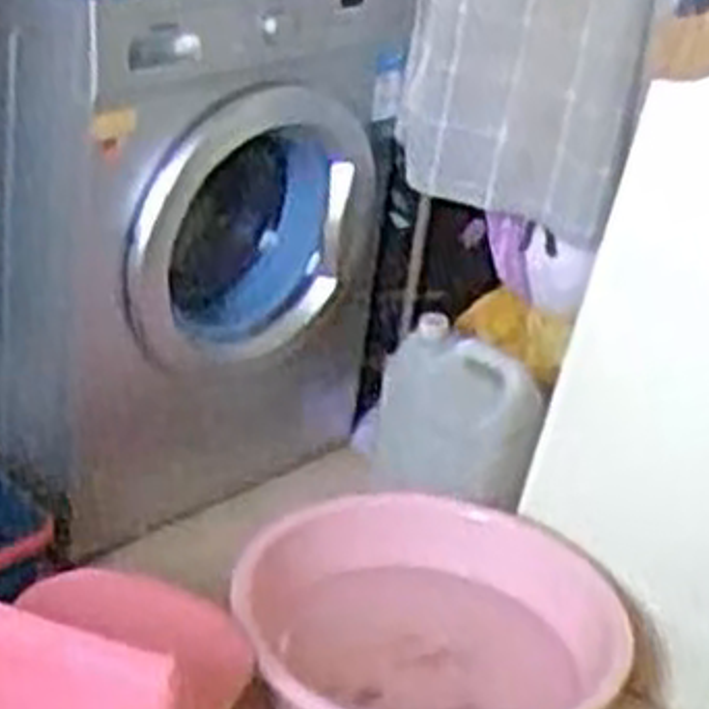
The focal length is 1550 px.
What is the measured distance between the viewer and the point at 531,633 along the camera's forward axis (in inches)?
78.24

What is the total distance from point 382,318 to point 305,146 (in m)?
0.392

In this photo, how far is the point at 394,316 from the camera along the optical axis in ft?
7.850

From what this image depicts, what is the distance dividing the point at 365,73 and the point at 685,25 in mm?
404

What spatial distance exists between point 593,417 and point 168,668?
0.831 m

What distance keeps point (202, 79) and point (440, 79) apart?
16.53 inches

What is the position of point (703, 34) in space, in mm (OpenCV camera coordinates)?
(428, -393, 1927)

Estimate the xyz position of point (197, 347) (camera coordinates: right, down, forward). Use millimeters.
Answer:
(-221, -10, 2179)

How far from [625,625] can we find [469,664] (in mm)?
220

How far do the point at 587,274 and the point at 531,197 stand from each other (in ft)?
0.451

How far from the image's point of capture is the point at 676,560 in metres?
2.084

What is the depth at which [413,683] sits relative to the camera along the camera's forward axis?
202.4 cm

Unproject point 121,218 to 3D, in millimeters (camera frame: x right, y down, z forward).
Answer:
(-301, -175, 1990)

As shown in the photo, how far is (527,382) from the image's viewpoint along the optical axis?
2181mm

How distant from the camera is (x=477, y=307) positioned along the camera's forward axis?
2345 millimetres

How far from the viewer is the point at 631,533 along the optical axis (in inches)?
83.29

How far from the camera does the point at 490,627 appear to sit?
6.590 ft

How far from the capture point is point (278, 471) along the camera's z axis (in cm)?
242.1
